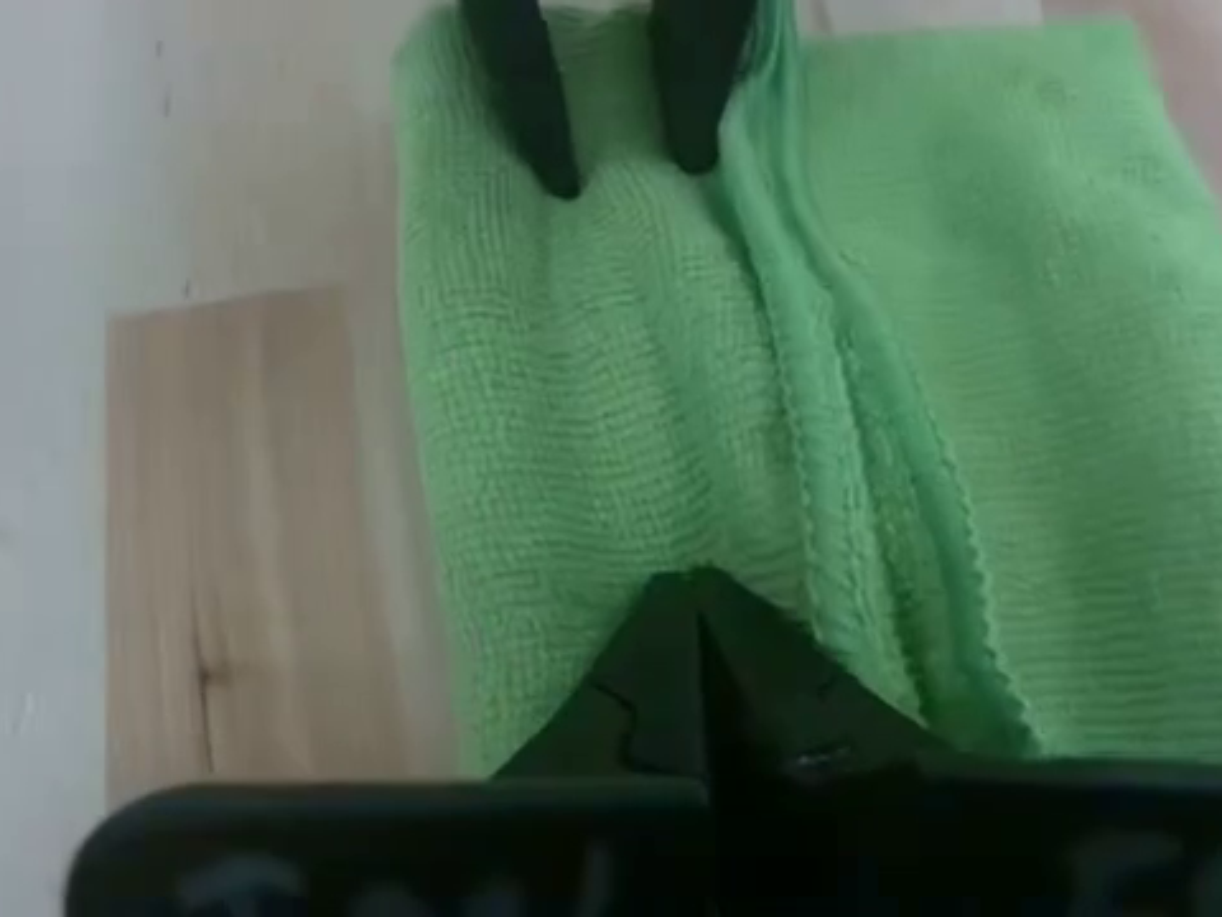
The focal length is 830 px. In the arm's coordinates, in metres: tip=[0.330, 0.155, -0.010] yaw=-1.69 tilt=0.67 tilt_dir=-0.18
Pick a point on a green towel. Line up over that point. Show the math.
Green towel: at (884, 370)
Where the gripper would land: (666, 613)
Error right in the picture ≈ 0.032 m
Error up in the picture ≈ 0.035 m
Picture right, in the arm's axes = (cos(yaw), sin(yaw)) = (cos(-1.69), sin(-1.69)) = (-0.119, -0.993)
Picture up, in the arm's axes = (-sin(yaw), cos(yaw)) = (0.993, -0.119)
Move = error right × picture right + error up × picture up = 0.032 × (-0.119, -0.993) + 0.035 × (0.993, -0.119) = (0.031, -0.036) m
New position = tip + move = (0.330, 0.155) + (0.031, -0.036) = (0.361, 0.119) m
Distance to move = √(0.031² + (-0.036)²) = 0.048 m
Lined up to begin with (within 0.02 m)? 0.048 ≥ 0.02, so no
